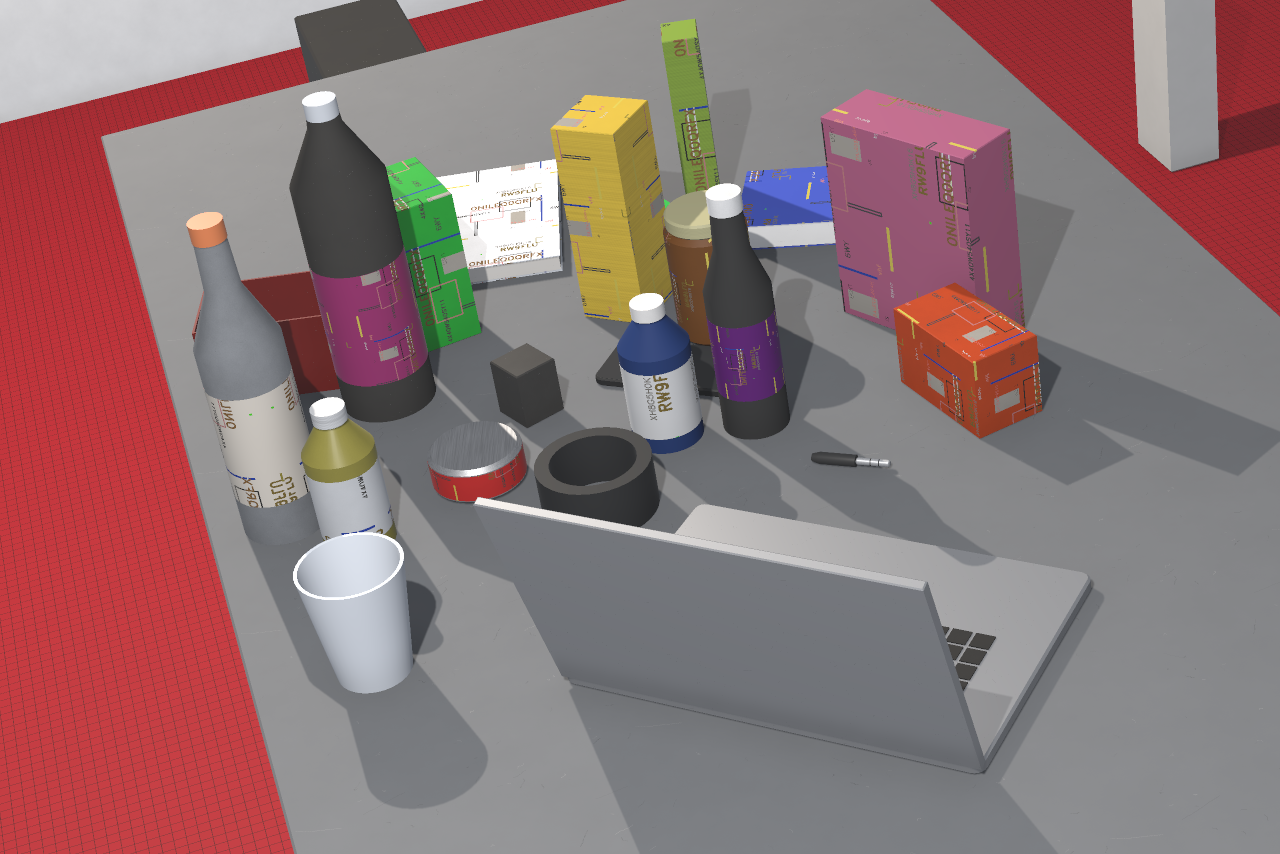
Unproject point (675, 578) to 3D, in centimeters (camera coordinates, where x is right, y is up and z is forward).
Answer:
(2.5, -10.6, 175.8)

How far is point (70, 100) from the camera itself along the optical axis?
17.799 ft

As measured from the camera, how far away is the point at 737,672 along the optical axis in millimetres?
1827

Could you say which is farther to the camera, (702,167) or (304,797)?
(702,167)

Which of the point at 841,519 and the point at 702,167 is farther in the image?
the point at 702,167

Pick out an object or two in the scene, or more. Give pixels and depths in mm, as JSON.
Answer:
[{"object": "bottle", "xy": [659, 378], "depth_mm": 2164}, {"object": "block", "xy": [527, 385], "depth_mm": 2256}]

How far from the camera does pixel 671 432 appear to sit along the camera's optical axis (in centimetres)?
219.5

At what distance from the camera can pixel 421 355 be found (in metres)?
2.315

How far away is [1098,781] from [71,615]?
2.355 meters

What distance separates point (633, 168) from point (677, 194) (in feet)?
0.934

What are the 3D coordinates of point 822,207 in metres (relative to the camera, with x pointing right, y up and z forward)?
(0.181, 0.218, 2.487)

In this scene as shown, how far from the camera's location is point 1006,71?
2743 mm

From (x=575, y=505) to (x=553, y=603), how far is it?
240mm

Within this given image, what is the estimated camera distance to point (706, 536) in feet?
6.798

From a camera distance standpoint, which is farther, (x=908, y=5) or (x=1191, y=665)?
(x=908, y=5)

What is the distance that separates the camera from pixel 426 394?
7.651ft

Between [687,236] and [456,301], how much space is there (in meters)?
0.256

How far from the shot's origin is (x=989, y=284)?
2.229 metres
